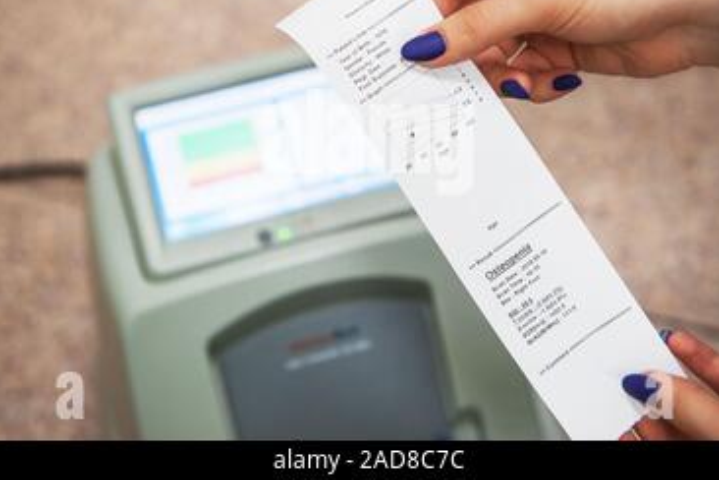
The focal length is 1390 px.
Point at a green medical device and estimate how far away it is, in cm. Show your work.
Position in the image: (277, 276)
Opposite edges: (112, 126), (541, 437)
Size in pixels = √((541 − 112)² + (437 − 126)²) = 530 px
Physical size ≈ 29.4 cm
Depth = focal length × physical size ÷ size in pixels = 1390 × 29.4 ÷ 530 = 77.1 cm
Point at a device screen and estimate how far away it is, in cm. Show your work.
Position in the image: (252, 154)
Opposite edges: (148, 168), (364, 138)
Size in pixels = √((364 − 148)² + (168 − 138)²) = 218 px
Physical size ≈ 12.1 cm
Depth = focal length × physical size ÷ size in pixels = 1390 × 12.1 ÷ 218 = 77.2 cm
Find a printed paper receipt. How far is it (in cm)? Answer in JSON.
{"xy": [484, 201], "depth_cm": 59.4}
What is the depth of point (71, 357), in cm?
96.0
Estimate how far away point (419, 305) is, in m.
0.79
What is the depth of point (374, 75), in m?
0.60
